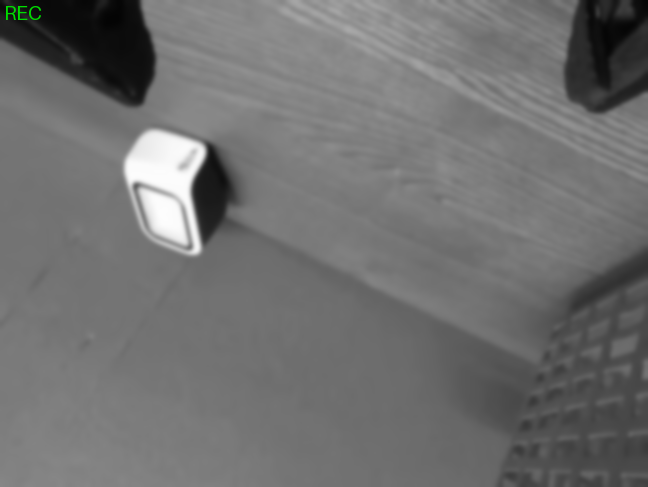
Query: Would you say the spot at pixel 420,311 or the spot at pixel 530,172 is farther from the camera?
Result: the spot at pixel 420,311
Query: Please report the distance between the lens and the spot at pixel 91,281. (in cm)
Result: 59.6 cm
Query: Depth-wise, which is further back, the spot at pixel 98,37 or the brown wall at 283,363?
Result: the brown wall at 283,363
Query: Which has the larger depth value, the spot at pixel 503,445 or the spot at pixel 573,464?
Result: the spot at pixel 503,445
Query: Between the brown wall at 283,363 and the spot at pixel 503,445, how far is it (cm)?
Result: 32.0 cm
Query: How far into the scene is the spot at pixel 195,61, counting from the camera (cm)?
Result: 39.2 cm
